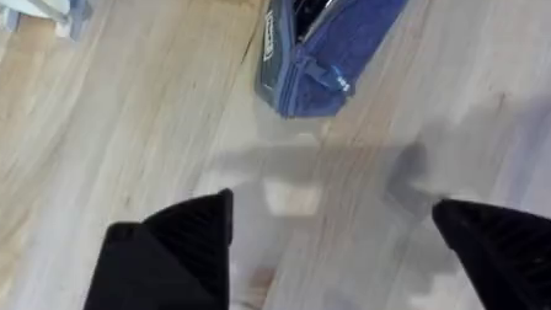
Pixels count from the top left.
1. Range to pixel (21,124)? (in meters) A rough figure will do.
Pixel (21,124) lies at roughly 0.41 meters from the camera.
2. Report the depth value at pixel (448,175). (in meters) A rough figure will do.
Along the camera's viewing axis, pixel (448,175) is 0.37 meters out.
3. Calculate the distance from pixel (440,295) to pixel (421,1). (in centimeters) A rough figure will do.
In the real scene, pixel (440,295) and pixel (421,1) are separated by 24 centimeters, point to point.
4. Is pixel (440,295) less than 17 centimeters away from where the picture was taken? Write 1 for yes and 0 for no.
0
